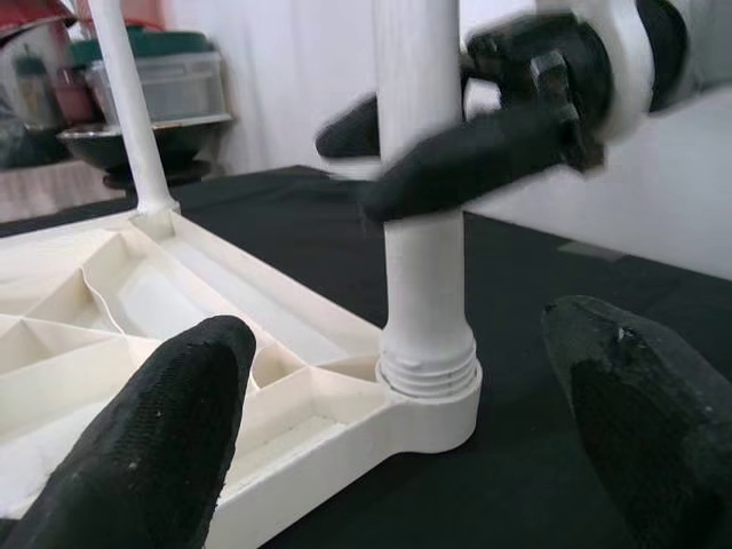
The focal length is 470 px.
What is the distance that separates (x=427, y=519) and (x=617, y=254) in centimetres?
42.3

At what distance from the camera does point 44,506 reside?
0.179 feet

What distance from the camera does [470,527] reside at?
22.4 cm

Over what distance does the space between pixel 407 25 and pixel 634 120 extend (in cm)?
9.8

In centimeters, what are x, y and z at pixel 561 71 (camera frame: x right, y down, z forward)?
(6.7, -7.3, 16.8)

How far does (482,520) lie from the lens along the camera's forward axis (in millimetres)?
227

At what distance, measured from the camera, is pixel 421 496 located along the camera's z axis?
0.237 m

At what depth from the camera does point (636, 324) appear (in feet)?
0.250

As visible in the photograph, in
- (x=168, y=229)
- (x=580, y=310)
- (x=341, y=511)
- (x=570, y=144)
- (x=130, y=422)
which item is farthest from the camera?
(x=168, y=229)

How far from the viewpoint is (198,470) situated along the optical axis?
0.230ft

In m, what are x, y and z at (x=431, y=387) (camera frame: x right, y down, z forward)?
(0.030, 0.061, 0.250)

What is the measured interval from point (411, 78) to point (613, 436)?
171 mm

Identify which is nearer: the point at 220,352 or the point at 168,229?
the point at 220,352

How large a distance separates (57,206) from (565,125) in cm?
140.6

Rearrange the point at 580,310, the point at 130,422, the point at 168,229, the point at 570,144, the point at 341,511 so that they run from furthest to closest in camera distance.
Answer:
the point at 168,229, the point at 341,511, the point at 570,144, the point at 580,310, the point at 130,422

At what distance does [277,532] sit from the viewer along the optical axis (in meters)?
0.222

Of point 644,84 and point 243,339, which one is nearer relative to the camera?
point 243,339

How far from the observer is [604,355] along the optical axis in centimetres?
7.7

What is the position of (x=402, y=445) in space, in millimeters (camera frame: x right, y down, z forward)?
(15, 96, 260)

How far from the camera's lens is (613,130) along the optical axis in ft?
0.599

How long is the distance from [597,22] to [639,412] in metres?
0.161

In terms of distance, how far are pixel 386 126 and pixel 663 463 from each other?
18.5 centimetres

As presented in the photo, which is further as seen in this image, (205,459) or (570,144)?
(570,144)
